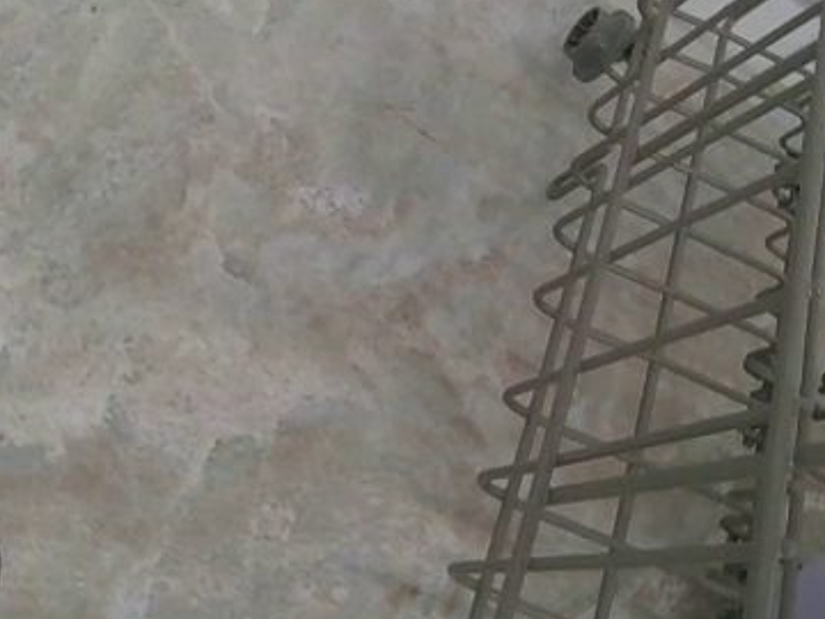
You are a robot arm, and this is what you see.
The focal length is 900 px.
tcp to the dish rack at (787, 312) along the approach axis, how far
Answer:
Around 8.8 cm.
Check whether the end effector's approach axis comes within 3 cm of the dish rack. Write 1 for yes and 0 for no.
Answer:
0
